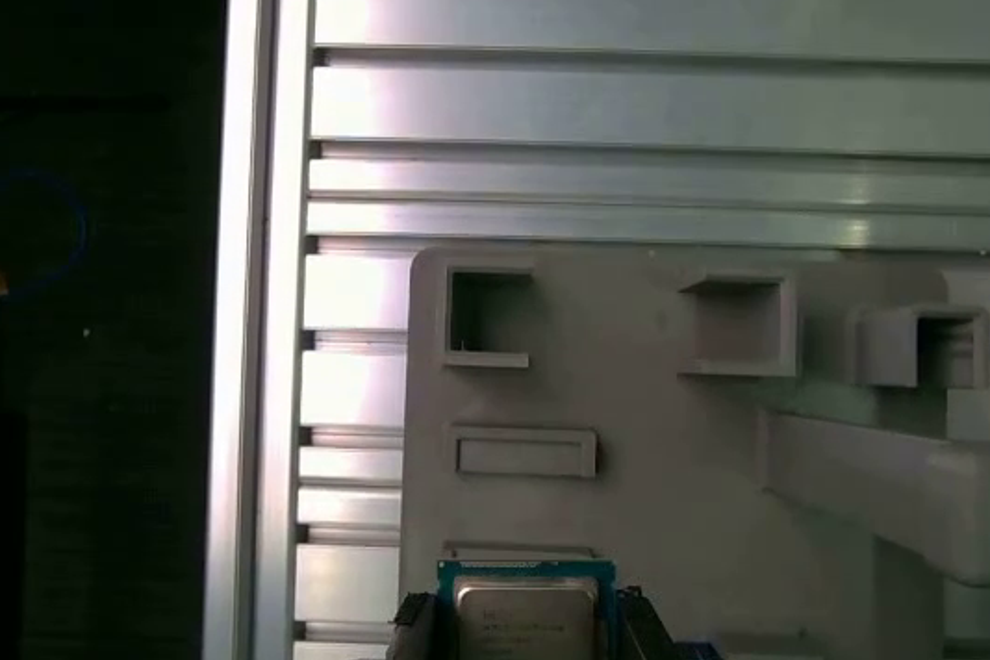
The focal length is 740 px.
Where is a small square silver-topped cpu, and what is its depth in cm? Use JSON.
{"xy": [527, 647], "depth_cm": 14.8}
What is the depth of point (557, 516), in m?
0.293
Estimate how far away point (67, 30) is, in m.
1.172
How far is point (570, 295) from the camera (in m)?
0.297
